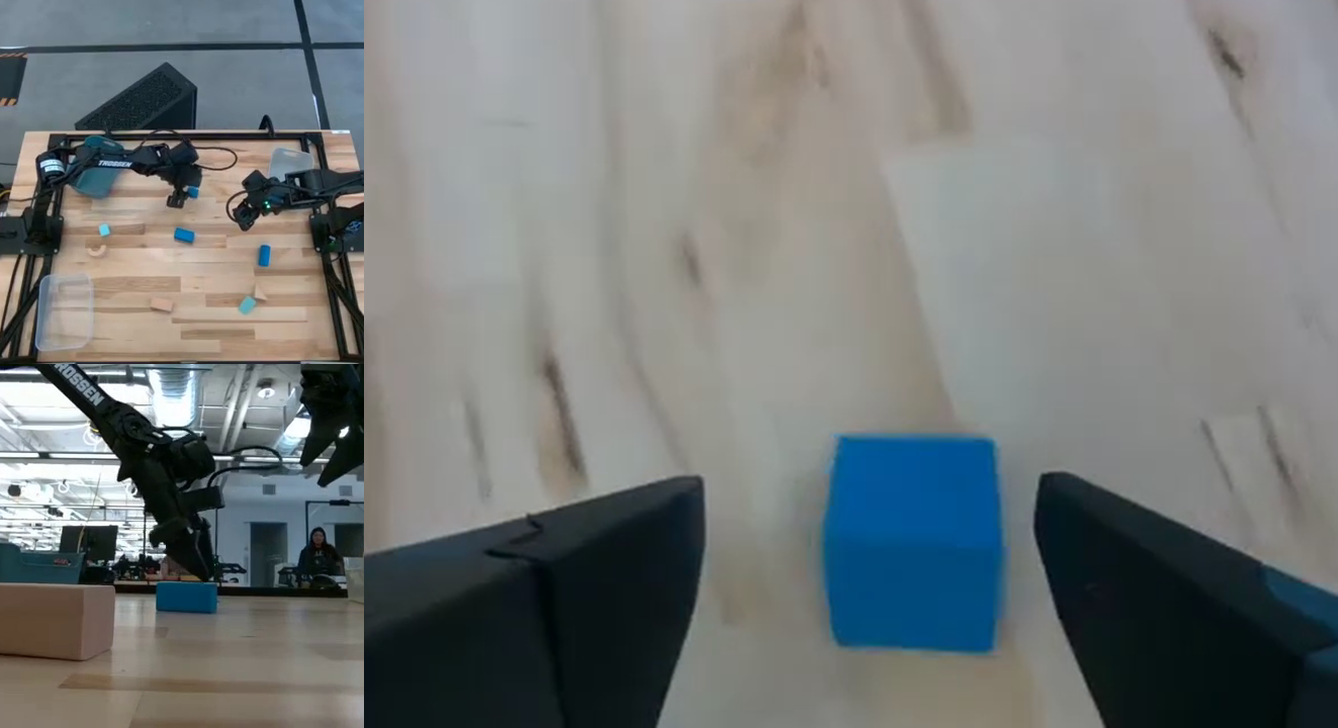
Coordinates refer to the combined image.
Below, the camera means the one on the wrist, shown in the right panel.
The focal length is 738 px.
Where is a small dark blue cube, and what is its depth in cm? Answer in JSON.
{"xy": [911, 540], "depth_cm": 12.1}
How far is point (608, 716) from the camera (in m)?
0.07
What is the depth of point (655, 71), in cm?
17.0
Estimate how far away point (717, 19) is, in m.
0.17
